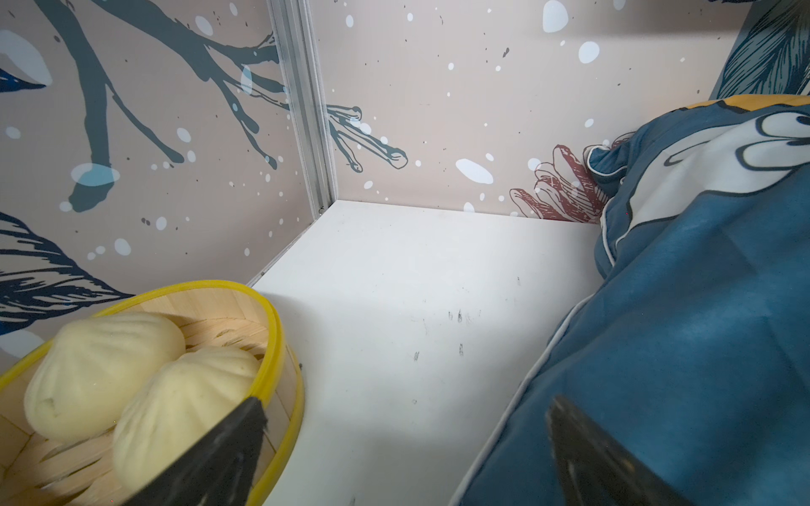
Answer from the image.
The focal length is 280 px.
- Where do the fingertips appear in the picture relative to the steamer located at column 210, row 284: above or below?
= below
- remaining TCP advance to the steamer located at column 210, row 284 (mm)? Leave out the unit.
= 132
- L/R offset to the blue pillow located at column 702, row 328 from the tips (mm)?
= right 124
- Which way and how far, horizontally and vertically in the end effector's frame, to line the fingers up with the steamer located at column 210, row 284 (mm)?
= left 158; down 42
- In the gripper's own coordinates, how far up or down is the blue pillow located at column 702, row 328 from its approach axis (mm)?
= up 7
